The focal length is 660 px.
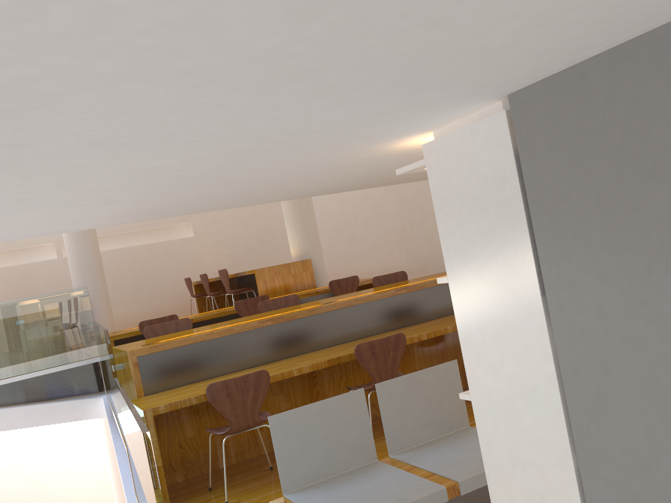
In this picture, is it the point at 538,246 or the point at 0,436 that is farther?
the point at 0,436

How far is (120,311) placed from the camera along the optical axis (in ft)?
35.7

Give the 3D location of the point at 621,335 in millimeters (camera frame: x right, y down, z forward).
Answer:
(569, 168, 1309)

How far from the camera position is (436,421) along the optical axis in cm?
309

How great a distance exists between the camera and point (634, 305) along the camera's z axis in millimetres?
1267

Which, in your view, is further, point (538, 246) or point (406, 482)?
point (406, 482)

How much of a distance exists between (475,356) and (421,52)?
97 centimetres

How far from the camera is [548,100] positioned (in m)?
1.38

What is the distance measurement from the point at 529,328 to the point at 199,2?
113 cm

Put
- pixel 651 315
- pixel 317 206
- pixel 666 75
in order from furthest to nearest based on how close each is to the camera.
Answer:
pixel 317 206, pixel 651 315, pixel 666 75

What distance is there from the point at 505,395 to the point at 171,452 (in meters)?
3.25

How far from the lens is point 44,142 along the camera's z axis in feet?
3.69

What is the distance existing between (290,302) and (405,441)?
295cm

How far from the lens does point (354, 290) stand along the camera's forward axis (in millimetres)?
7543

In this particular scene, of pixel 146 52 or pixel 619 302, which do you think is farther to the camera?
pixel 619 302

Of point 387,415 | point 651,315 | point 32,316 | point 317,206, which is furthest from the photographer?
point 317,206

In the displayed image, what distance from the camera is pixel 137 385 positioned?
436 cm

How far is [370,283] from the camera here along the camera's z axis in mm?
7898

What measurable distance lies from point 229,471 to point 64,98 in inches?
153

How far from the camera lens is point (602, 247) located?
1.31m

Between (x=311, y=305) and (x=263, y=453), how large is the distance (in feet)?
3.99

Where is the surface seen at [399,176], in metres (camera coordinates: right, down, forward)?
(0.27, -0.32, 2.81)

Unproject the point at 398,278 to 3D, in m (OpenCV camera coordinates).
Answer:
(0.60, 0.26, 6.30)
